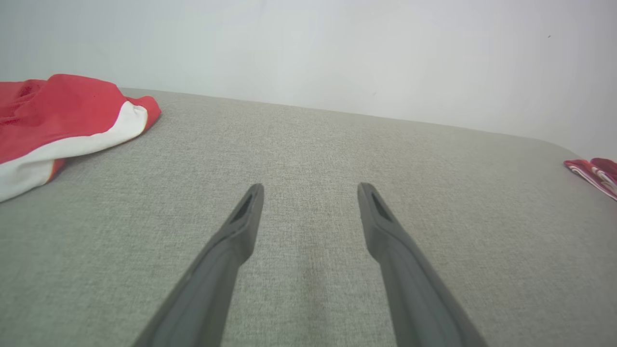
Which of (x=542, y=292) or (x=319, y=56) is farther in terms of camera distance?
(x=319, y=56)

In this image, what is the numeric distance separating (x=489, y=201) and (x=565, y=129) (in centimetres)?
76.9

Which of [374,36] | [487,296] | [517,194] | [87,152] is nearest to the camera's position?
[487,296]

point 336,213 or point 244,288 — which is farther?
point 336,213

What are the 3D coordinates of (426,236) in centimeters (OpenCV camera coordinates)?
(9.9, 4.5, 19.3)

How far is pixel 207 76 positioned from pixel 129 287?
47.6 cm

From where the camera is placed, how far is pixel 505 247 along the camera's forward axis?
20.0cm

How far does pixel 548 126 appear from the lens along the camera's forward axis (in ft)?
2.19

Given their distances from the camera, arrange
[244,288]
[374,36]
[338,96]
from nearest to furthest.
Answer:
1. [244,288]
2. [374,36]
3. [338,96]

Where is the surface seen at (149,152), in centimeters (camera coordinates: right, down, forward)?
(-15.1, -3.0, 21.8)

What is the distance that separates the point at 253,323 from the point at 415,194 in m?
0.18

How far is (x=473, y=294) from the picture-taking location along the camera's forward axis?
16.4 cm

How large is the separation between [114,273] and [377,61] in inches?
22.37

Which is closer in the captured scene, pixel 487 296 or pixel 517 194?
pixel 487 296

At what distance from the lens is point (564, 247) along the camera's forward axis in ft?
0.70

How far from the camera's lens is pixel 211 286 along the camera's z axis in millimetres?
63

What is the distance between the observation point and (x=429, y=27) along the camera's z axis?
481 millimetres

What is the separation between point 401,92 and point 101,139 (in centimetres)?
57.6

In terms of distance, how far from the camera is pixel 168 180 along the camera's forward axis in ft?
0.64

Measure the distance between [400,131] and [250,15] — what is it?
358 millimetres

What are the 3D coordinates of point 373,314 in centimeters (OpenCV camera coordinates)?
(4.1, 8.2, 14.4)

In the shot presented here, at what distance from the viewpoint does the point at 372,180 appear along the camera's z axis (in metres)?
0.24

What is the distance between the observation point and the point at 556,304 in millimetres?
169
